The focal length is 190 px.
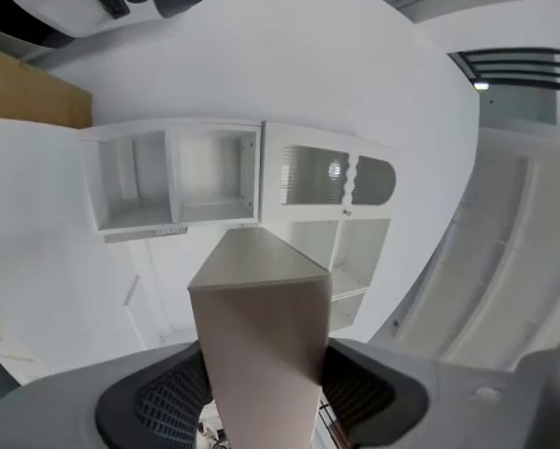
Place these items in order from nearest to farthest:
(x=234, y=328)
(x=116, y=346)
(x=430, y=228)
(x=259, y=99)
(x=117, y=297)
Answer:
(x=234, y=328)
(x=116, y=346)
(x=117, y=297)
(x=259, y=99)
(x=430, y=228)

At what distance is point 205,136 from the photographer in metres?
0.626

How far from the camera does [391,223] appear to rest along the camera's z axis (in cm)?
85.4

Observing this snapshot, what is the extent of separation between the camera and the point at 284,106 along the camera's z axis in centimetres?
73.9

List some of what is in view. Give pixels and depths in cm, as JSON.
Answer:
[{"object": "box", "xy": [260, 367], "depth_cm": 7.1}]

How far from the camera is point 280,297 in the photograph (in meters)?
0.070

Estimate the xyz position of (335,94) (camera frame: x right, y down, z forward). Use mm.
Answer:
(261, -609, 799)

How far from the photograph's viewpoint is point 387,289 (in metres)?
1.557

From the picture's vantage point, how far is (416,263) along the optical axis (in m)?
1.627

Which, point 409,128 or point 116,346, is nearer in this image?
point 116,346

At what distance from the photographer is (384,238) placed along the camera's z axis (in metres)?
0.871

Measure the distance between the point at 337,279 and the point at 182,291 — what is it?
2.688 ft

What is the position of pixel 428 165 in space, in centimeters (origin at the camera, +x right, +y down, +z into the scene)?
(111.5, -47.1, 122.1)

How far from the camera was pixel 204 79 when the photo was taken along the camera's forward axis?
0.598 m

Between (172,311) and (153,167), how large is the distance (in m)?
0.707

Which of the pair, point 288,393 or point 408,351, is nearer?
point 288,393

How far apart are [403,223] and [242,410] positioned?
1.561 m

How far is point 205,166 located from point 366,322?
1.901 metres
